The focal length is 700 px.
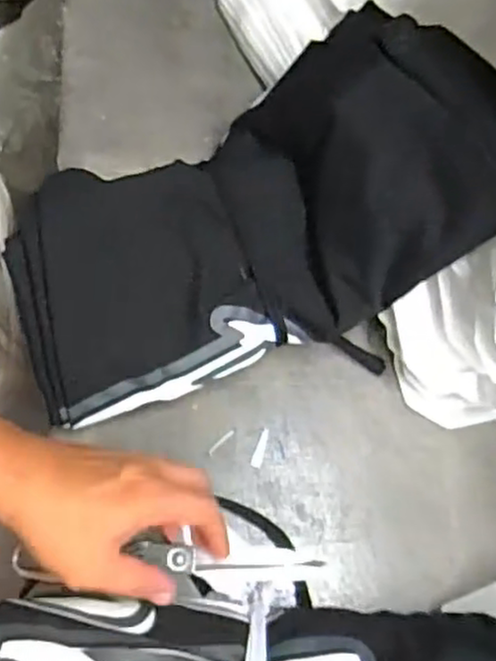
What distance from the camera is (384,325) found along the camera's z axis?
1.972ft

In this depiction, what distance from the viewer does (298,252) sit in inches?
21.96

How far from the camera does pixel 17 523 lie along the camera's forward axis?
0.39 m

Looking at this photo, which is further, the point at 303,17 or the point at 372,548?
the point at 303,17

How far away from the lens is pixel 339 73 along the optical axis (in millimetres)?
571

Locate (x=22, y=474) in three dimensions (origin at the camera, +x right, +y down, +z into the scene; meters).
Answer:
(-0.127, 0.080, 0.381)

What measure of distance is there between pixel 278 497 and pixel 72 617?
0.636ft

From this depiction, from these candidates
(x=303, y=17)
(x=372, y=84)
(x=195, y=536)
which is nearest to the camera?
(x=195, y=536)

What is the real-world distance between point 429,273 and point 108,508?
0.30 metres

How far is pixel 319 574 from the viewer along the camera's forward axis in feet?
1.80

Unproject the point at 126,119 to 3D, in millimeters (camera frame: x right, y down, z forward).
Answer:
(-126, -216, 707)

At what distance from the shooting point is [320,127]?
55.6 centimetres

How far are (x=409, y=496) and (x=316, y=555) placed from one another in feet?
0.30

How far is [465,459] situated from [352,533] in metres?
0.12

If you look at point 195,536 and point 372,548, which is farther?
point 372,548

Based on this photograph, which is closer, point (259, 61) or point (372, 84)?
point (372, 84)

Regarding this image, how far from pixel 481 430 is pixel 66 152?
46.1 centimetres

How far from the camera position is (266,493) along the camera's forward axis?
0.57m

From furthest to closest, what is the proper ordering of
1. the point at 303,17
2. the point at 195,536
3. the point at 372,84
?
1. the point at 303,17
2. the point at 372,84
3. the point at 195,536

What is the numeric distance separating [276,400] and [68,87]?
39.4 cm

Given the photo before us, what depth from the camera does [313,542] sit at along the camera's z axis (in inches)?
21.94

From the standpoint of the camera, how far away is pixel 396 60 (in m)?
0.54

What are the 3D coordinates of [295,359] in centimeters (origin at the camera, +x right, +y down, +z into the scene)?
(3.8, 2.5, 61.0)
